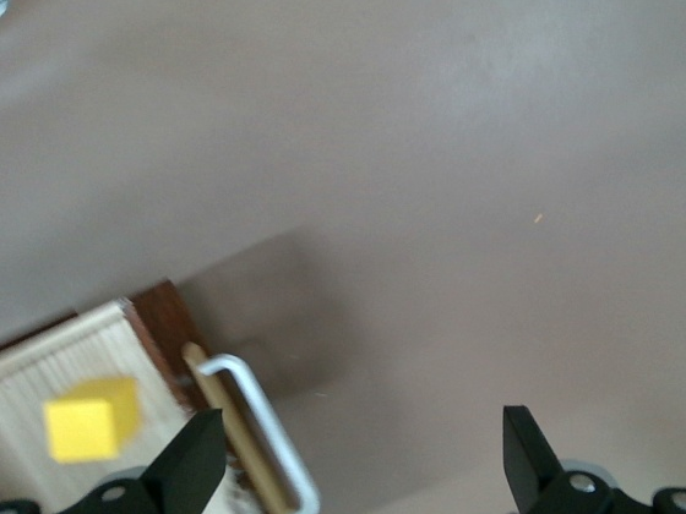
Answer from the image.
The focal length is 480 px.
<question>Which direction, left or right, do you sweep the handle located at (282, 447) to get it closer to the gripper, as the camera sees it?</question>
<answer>right</answer>
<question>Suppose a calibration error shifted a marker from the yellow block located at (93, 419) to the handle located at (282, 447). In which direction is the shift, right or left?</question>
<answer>right</answer>
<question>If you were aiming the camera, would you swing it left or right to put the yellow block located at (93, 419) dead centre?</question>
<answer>left</answer>
